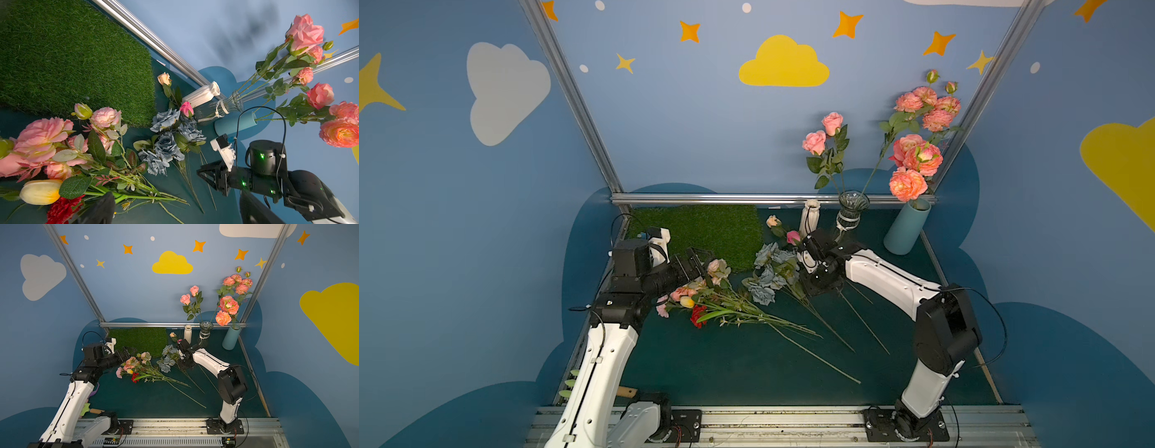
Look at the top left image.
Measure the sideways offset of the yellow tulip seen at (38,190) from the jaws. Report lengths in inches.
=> left 7
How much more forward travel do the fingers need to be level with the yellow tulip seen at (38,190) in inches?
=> 2
